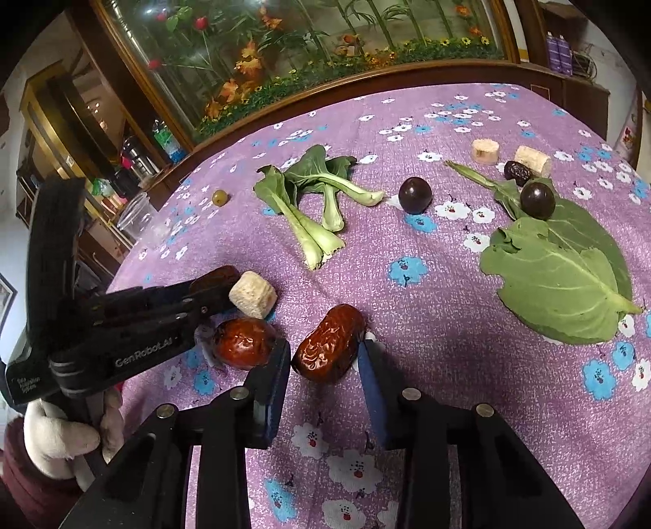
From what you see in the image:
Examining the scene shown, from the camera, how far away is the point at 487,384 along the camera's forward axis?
0.090 meters

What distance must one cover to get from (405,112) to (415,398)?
394mm

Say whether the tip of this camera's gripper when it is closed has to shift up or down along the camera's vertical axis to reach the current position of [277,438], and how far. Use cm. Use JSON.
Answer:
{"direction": "down", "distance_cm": 4.9}

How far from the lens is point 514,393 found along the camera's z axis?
3.20 inches

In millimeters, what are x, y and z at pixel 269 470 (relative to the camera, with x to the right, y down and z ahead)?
(-28, 101, 103)

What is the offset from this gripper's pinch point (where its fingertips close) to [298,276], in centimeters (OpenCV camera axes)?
(-1.7, -3.9, 4.6)

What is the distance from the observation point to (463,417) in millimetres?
64

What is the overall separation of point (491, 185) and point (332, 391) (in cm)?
19.0

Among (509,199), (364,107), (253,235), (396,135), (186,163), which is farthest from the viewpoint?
(186,163)

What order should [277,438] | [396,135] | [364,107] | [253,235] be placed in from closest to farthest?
1. [277,438]
2. [253,235]
3. [396,135]
4. [364,107]

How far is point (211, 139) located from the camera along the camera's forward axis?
111.7 cm

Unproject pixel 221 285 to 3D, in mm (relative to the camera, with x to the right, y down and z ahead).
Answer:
(-73, 3, 173)

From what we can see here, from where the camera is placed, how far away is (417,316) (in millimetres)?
125

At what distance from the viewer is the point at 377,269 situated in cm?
15.3

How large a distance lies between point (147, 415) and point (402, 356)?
0.693ft

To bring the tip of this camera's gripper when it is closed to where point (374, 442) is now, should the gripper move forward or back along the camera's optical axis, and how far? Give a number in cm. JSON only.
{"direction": "back", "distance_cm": 3.2}

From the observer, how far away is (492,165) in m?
0.172

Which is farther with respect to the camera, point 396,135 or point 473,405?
point 396,135

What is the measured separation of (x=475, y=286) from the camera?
0.400 ft

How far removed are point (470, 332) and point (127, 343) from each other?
16.3cm

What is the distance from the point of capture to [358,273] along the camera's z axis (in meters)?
0.159

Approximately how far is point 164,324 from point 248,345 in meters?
0.048

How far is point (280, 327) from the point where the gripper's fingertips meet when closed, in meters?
0.041

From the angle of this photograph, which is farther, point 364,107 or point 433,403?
point 364,107

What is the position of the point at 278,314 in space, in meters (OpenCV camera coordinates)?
(-0.029, 0.023, 0.165)

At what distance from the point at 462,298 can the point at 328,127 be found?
376 mm

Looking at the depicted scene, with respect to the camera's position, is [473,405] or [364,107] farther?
[364,107]
